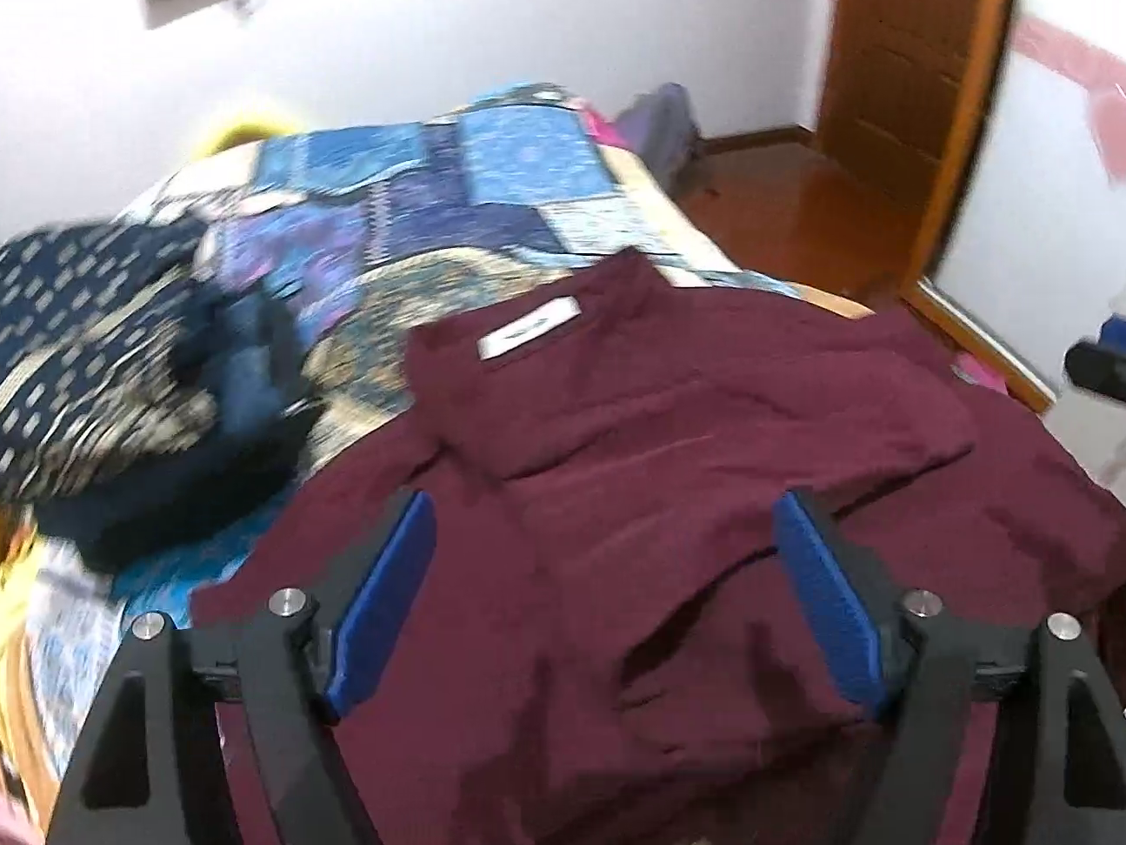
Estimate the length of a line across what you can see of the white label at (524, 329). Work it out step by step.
True span ≈ 7.4 cm
Opposite edges: (479, 354), (576, 301)
Span in the image = √((576 - 479)² + (354 - 301)²) = 111 px
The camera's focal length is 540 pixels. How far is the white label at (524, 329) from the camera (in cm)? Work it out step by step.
Depth = focal length × true span / span in the image = 540 × 7.4 / 111 = 36.0 cm
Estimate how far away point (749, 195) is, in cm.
171.2
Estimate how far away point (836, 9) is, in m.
1.638
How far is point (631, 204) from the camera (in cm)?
67.3
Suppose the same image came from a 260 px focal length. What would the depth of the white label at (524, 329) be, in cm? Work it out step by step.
Depth = focal length × true span / span in the image = 260 × 7.4 / 111 = 17.3 cm
